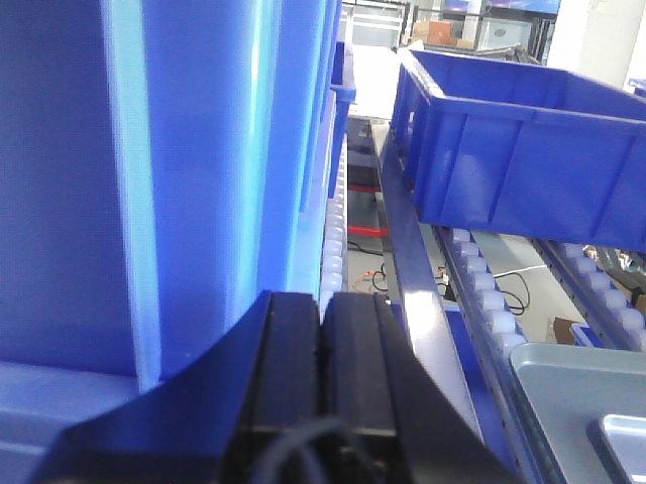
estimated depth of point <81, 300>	179mm.
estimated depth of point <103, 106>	145mm.
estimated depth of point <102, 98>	144mm.
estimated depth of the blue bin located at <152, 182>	145mm.
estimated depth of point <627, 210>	626mm.
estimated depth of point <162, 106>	133mm.
